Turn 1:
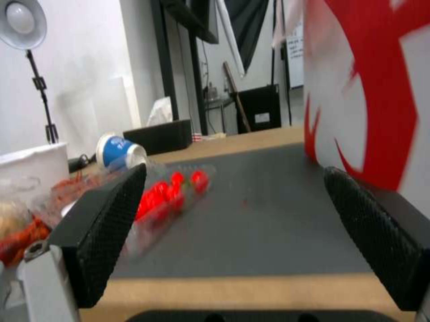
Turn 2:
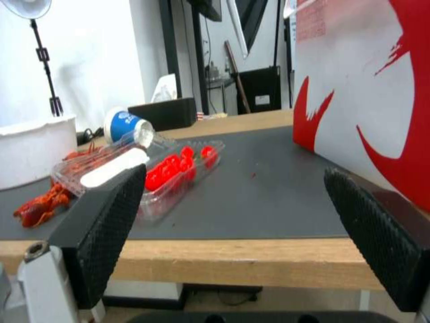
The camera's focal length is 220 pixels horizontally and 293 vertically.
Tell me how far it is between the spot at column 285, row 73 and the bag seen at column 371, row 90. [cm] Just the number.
247.9
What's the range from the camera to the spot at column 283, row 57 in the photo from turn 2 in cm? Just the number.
247.1
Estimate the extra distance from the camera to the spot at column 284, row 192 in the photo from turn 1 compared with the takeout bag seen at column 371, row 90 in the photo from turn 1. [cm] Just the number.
10.8
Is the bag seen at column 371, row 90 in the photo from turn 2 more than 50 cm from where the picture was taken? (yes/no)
No
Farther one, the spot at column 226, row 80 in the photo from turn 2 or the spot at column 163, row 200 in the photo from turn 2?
spot at column 226, row 80 in the photo from turn 2
